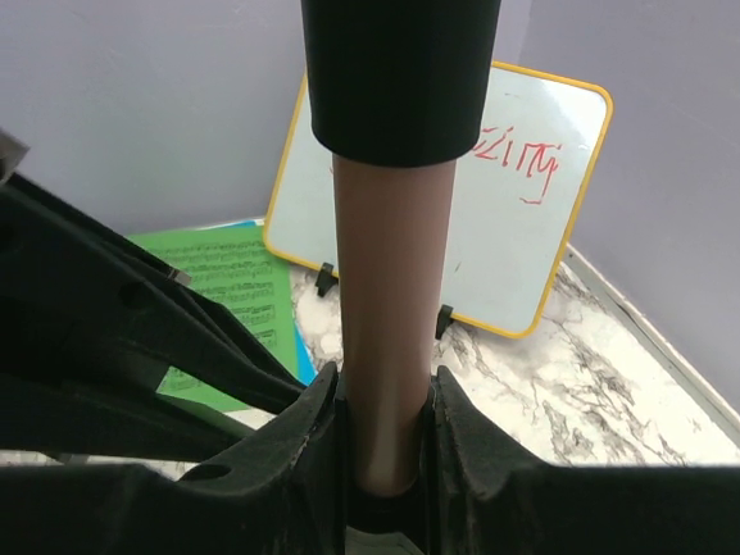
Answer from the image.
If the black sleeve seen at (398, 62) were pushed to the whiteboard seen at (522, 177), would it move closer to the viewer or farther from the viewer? farther
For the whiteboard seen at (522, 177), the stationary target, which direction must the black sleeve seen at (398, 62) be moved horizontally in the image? right
